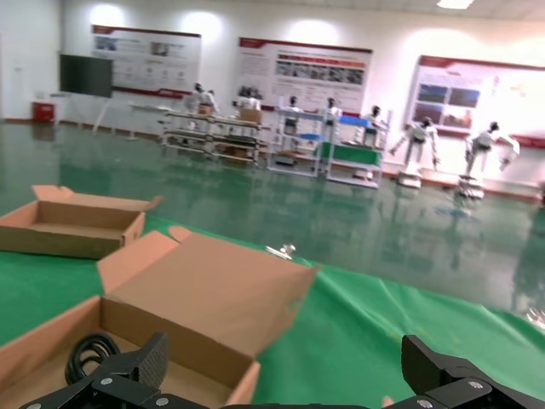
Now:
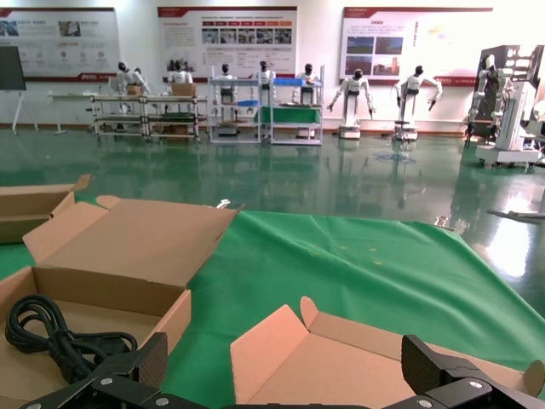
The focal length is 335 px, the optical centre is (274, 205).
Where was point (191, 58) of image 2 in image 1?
[262, 87]
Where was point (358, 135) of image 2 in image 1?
[418, 183]
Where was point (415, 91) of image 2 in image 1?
[487, 147]
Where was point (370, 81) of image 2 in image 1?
[438, 131]
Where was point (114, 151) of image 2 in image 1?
[175, 163]
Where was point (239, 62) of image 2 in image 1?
[307, 96]
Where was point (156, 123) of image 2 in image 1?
[219, 142]
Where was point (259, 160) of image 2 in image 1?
[311, 194]
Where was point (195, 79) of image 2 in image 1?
[262, 107]
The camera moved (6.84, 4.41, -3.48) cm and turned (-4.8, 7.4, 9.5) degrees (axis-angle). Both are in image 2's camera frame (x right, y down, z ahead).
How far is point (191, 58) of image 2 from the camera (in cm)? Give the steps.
Same point in image 1: (262, 87)
Lens distortion: small
Corrected for the turn = (262, 87) rotated by (4.8, -7.4, -9.5) degrees = (194, 60)
Disparity in x = 194 - 191 = 3 px, too small to triangulate
Depth by eye ≈ 553.9 cm
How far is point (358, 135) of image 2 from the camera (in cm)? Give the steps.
Same point in image 1: (418, 183)
Lens distortion: small
Corrected for the turn = (418, 183) rotated by (4.8, -7.4, -9.5) degrees = (363, 137)
Disparity in x = 363 - 358 = 5 px, too small to triangulate
Depth by eye ≈ 488.8 cm
